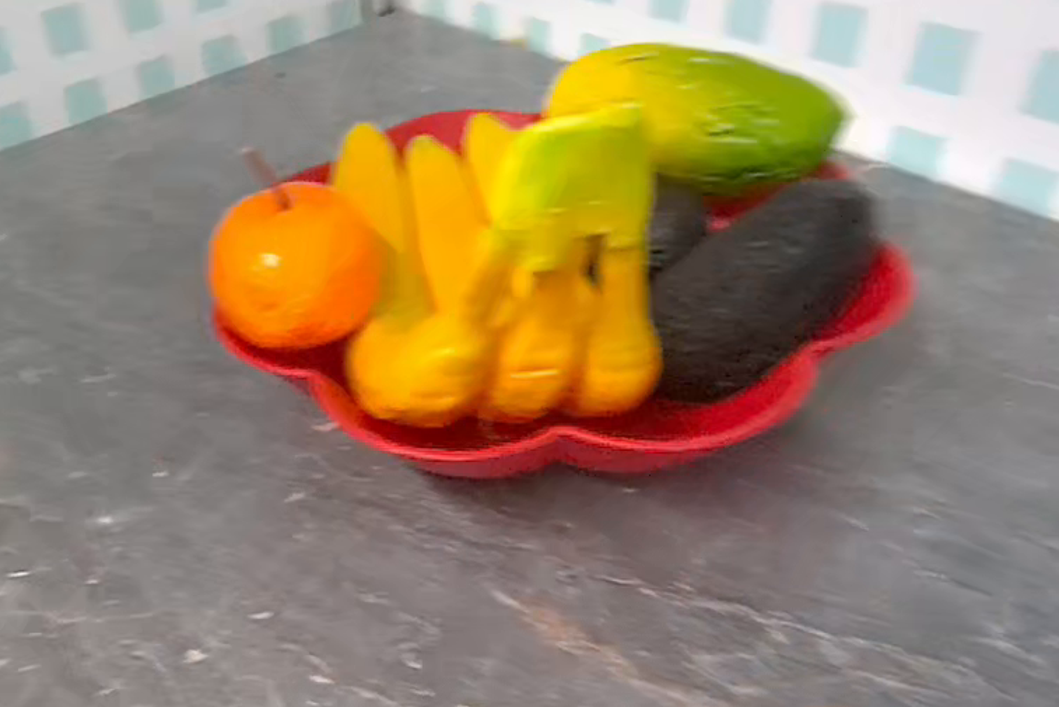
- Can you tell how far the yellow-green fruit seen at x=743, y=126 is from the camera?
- The depth is 364 millimeters.
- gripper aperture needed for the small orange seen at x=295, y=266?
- I'd estimate 58 millimeters.
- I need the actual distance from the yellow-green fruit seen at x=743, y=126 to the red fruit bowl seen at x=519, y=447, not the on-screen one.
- I get 177 millimeters.
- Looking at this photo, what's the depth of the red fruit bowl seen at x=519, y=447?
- Somewhere near 278 millimeters.
